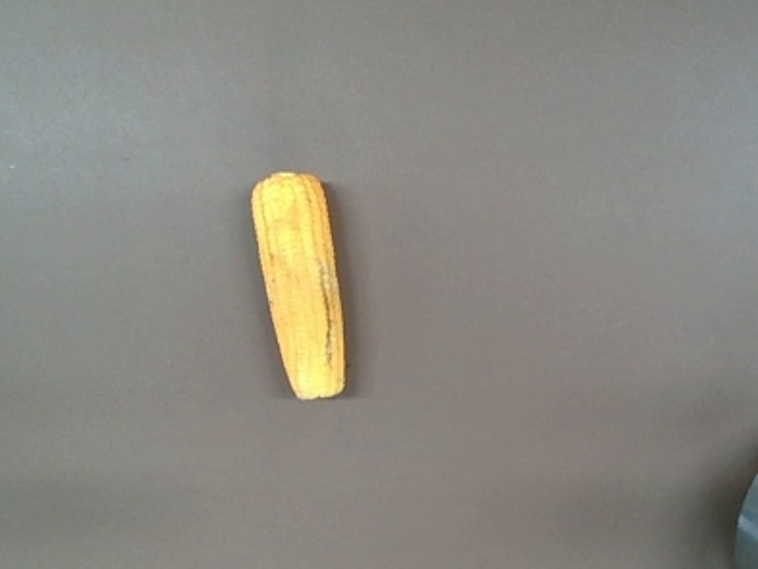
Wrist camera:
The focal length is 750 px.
The longest visible dimension of the corn seen at (x=299, y=286) is 153 mm.
Measured from the camera, the corn seen at (x=299, y=286) is 498 mm away.
Measured across, the corn seen at (x=299, y=286) comes to 51 mm.
